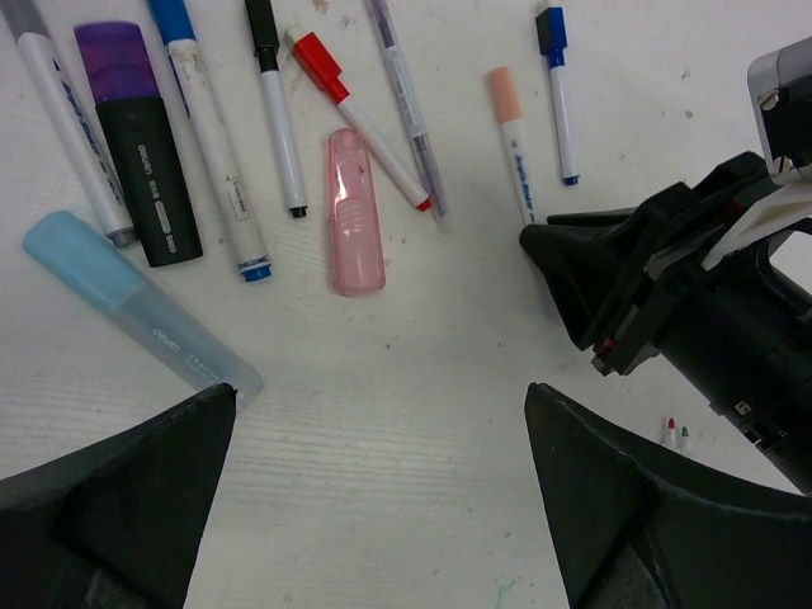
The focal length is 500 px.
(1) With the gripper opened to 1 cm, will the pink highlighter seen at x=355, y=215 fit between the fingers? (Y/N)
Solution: N
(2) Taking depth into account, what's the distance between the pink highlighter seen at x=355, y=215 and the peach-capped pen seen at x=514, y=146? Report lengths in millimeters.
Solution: 112 mm
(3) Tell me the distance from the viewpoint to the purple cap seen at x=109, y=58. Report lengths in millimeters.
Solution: 209 mm
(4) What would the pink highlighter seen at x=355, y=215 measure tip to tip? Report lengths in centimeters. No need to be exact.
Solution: 9 cm
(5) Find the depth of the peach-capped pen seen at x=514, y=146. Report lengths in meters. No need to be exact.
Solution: 0.30 m
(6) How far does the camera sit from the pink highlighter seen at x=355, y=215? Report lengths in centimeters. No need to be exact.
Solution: 25 cm
